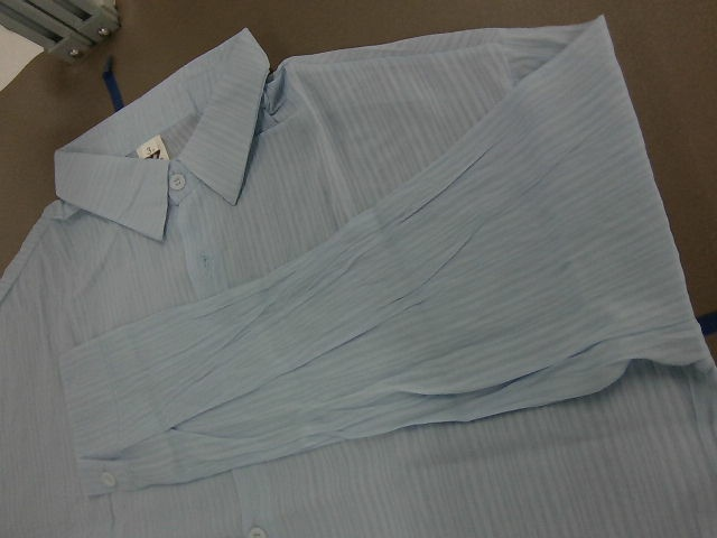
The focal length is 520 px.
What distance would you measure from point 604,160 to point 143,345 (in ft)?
1.097

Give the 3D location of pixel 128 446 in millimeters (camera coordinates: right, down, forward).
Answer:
(-171, 132, 382)

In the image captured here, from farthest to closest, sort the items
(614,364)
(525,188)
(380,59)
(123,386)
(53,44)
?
(53,44), (123,386), (380,59), (525,188), (614,364)

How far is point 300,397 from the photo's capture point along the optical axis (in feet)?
1.103

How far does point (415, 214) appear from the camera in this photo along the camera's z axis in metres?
0.323

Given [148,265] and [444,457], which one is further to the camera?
[148,265]

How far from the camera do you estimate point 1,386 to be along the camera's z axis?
17.43 inches

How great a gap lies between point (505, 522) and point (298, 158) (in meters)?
0.259

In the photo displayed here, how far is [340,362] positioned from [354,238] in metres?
0.080

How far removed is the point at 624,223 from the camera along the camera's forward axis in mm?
271

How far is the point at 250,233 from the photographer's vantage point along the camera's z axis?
36.7 cm

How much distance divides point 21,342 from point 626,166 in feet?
1.556

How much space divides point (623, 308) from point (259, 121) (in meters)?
0.265

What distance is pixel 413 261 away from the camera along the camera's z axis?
1.048 feet

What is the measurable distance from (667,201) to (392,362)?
17.6 centimetres

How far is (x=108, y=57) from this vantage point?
43.1 centimetres

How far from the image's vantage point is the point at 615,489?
26.8 cm

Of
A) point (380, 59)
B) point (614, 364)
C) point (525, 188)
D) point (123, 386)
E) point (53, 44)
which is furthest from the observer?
point (53, 44)

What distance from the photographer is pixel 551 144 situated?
0.292 m

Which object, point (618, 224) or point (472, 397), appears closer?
point (618, 224)

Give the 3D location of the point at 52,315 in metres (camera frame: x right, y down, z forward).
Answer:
(-0.255, 0.040, 0.429)

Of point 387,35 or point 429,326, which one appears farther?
point 387,35

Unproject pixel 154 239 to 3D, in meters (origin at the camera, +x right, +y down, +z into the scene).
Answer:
(-0.158, -0.022, 0.398)
